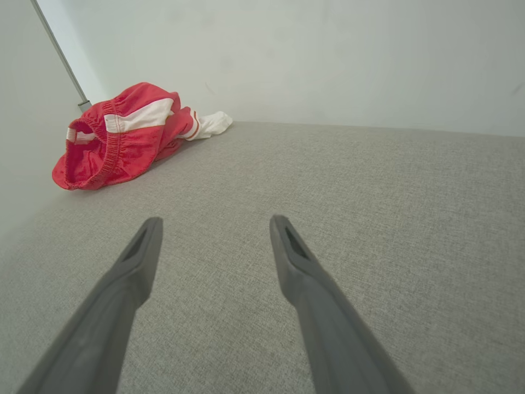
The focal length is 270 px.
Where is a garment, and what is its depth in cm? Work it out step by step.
Location: (134, 127)
Edge pixels: (115, 97), (150, 164)
Apparent size = sqrt((150 - 115)^2 + (164 - 97)^2) = 76 px
Physical size: about 10.3 cm
Depth = focal length * physical size / apparent size = 270 * 10.3 / 76 = 36.6 cm
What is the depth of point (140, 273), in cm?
8.5
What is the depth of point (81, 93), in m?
0.970
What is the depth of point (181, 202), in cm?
30.6
